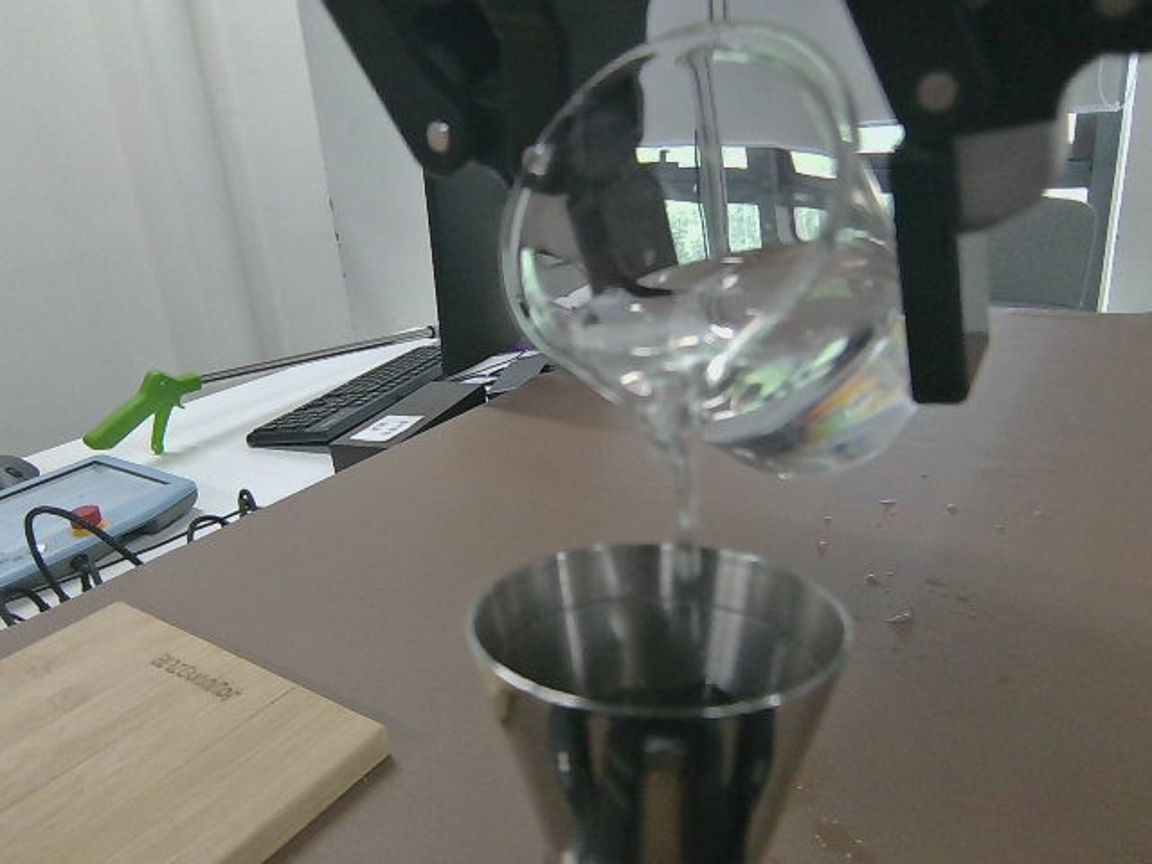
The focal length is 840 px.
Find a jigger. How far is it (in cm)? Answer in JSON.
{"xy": [661, 675], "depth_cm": 12.4}
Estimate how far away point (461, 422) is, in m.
0.851
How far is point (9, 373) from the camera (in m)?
2.270
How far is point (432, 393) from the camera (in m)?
1.085
